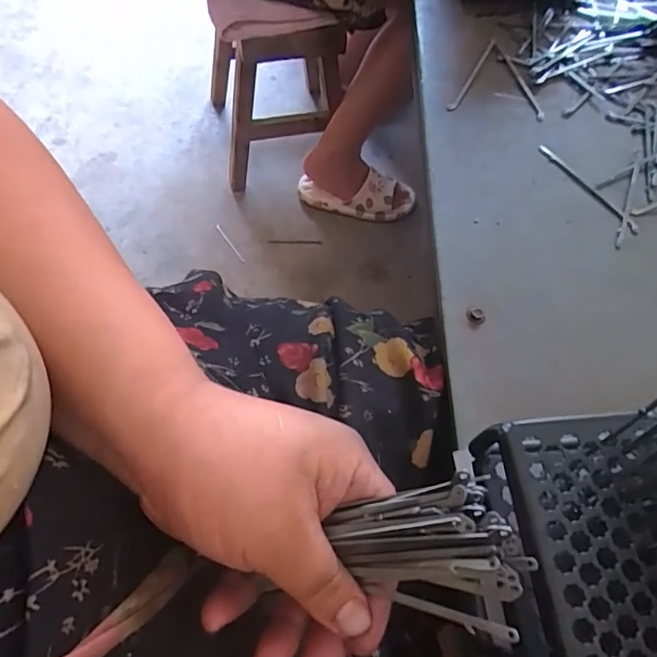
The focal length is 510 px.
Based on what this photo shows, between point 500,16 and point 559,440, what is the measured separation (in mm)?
499

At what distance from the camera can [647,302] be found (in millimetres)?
379

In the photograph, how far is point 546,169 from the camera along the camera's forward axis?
0.451m

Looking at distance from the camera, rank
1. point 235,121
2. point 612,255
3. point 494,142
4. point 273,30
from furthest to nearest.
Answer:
point 235,121, point 273,30, point 494,142, point 612,255

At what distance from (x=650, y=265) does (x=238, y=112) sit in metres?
0.771

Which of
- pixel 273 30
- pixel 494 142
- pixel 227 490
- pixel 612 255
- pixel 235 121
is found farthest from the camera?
pixel 235 121

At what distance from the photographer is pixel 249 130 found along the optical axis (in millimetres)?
979

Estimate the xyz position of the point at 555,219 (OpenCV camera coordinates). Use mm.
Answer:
(188, -90, 423)

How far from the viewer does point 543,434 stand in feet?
0.755

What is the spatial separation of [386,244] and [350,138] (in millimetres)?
217

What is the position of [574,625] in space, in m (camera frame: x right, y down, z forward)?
(0.094, 0.113, 0.195)

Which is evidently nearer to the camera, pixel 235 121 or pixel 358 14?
pixel 358 14

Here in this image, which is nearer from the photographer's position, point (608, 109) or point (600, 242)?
point (600, 242)

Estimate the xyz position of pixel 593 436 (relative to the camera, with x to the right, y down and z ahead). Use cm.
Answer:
(11.9, 4.9, 23.1)

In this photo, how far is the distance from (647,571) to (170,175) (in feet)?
3.524

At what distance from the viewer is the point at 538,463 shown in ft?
0.733

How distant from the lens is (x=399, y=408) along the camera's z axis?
357mm

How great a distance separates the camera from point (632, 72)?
0.515 metres

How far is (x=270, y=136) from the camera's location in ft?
3.278

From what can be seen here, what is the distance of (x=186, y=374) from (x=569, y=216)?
13.95 inches

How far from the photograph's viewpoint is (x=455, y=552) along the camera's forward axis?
0.612 ft

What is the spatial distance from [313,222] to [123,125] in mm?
494
